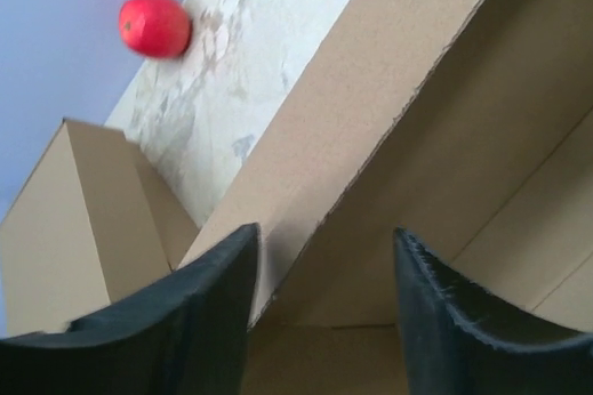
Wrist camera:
What's the spacing between the jaw tips and the brown box at pixel column 85, row 239?
31.1 cm
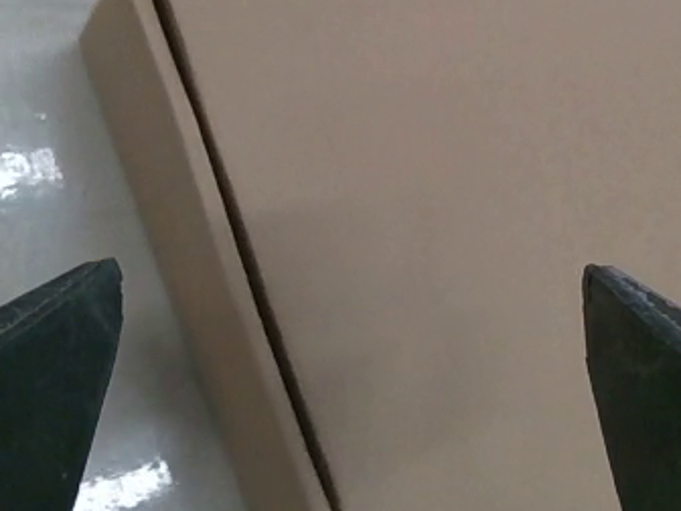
What's the spacing between the jaw tips and the box at pixel column 386, row 128?
7.4 cm
